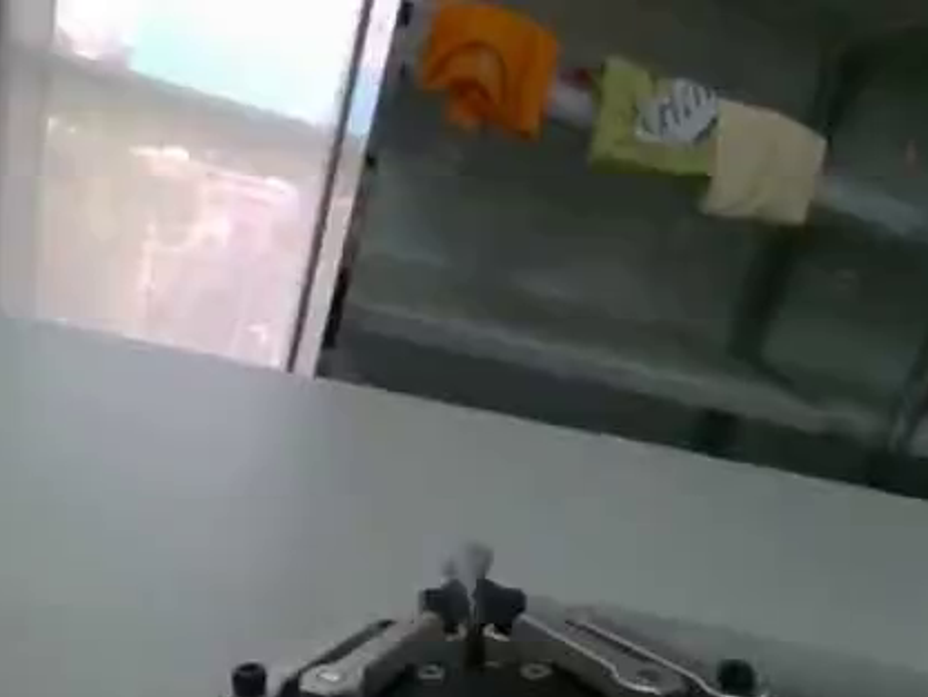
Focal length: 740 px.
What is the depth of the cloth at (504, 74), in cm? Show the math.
Actual span ~ 17.6 cm
Edges: (424, 51), (548, 87)
Span in pixels = sqrt((548 - 424)**2 + (87 - 51)**2) = 129 px
Distance from the camera = focal length * actual span / span in pixels = 740 * 17.6 / 129 = 101.0 cm
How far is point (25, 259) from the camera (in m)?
1.537
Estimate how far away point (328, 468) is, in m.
0.411
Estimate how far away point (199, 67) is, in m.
1.447
